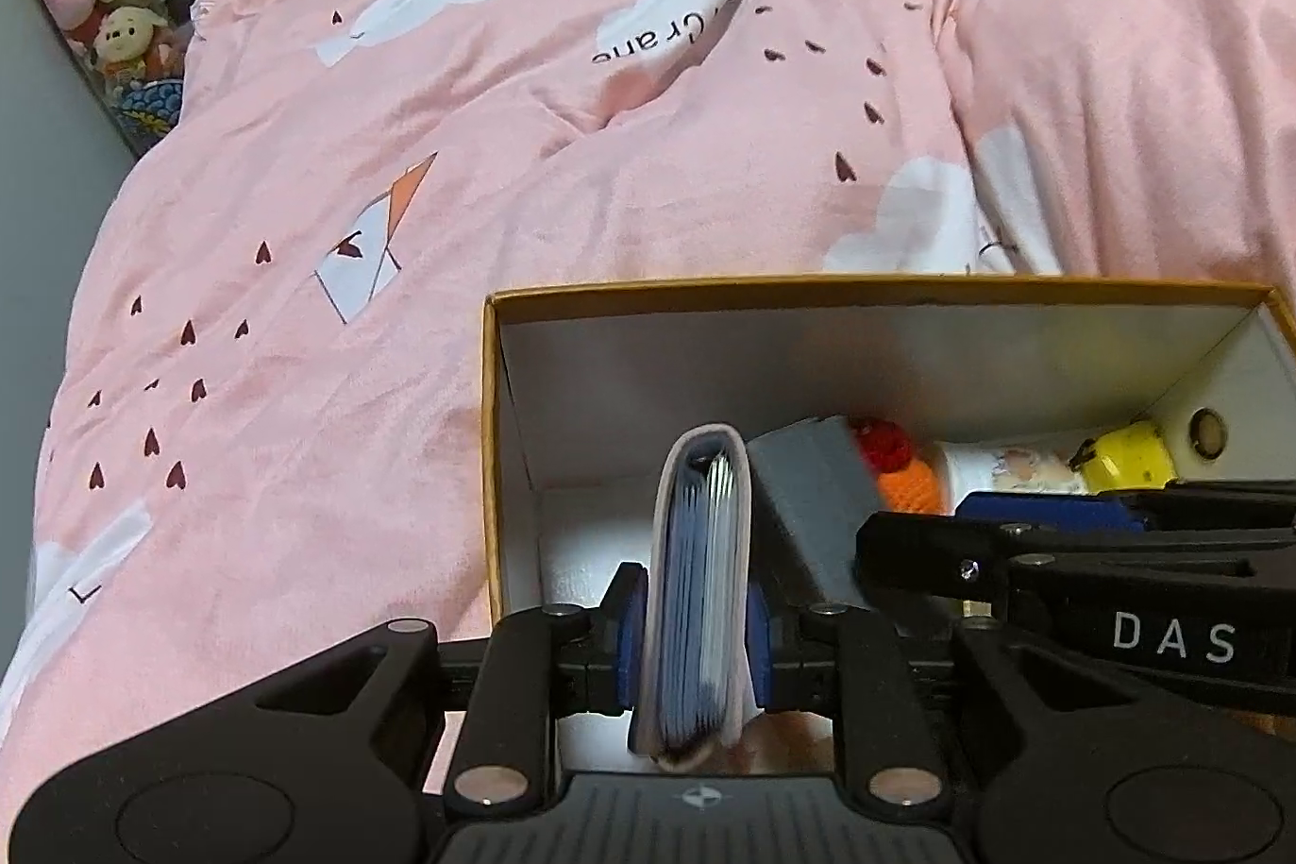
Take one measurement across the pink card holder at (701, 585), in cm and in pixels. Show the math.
Actual size ≈ 1.7 cm
Edges: (648, 589), (748, 601)
Size in pixels = √((748 - 648)² + (601 - 589)²) = 101 px
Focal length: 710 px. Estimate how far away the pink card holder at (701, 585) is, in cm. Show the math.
Depth = focal length × actual size / size in pixels = 710 × 1.7 / 101 = 12.0 cm
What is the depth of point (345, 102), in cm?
43.5
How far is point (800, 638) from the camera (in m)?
0.10
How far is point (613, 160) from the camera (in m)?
0.31
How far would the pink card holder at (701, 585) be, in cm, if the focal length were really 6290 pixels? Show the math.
Depth = focal length × actual size / size in pixels = 6290 × 1.7 / 101 = 105.9 cm
